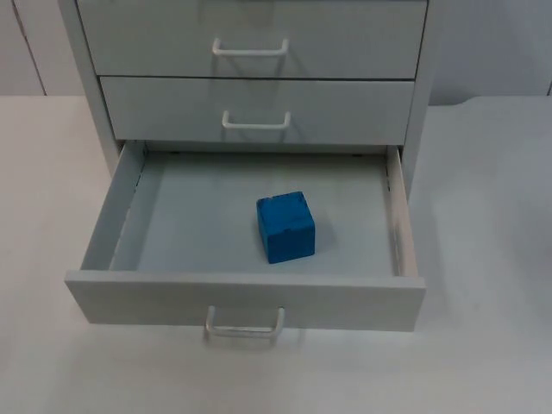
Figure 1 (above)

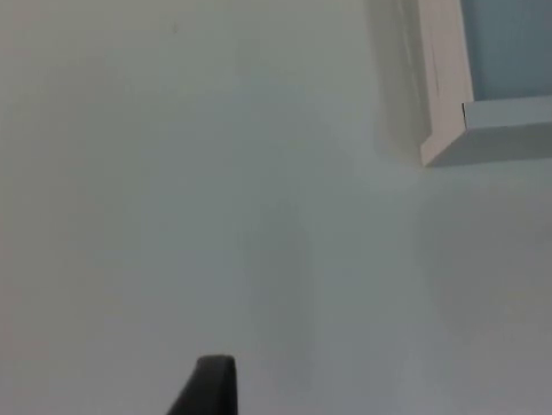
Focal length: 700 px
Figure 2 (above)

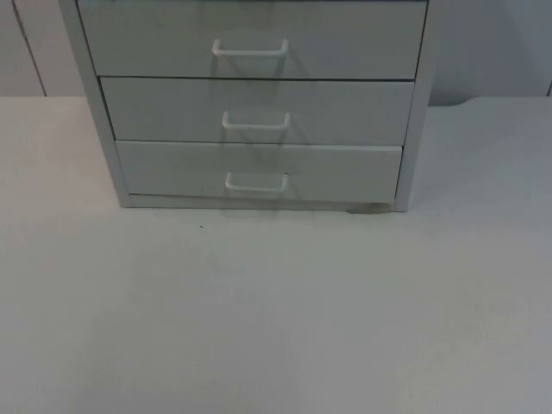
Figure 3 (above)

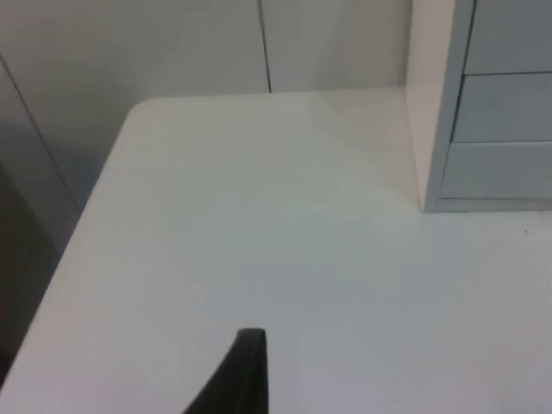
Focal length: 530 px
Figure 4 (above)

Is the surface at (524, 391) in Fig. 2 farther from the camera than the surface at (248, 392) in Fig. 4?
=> yep
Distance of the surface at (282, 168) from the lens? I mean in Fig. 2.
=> roughly 35.2 centimetres
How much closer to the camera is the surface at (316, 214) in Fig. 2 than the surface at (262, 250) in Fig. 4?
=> 23.0 centimetres
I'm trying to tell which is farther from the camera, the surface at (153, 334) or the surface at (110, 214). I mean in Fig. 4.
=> the surface at (110, 214)
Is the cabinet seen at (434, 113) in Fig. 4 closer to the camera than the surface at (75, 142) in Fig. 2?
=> nope
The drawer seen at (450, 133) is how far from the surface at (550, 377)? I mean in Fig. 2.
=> roughly 12.0 centimetres
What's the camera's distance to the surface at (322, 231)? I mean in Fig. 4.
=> roughly 58.8 centimetres
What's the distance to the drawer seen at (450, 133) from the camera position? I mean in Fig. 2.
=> roughly 31.5 centimetres
